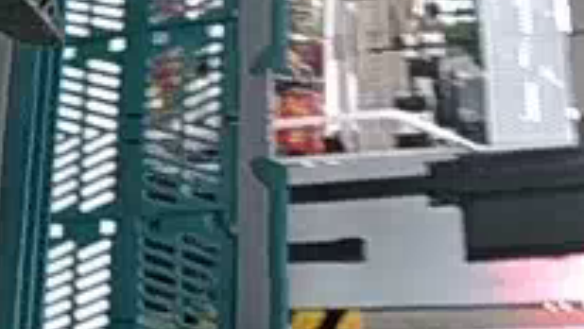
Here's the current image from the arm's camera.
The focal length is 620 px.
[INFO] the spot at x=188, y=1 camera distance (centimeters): 57.4
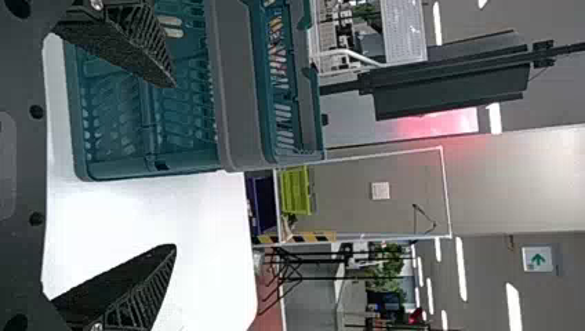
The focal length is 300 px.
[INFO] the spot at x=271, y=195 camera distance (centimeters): 217.7
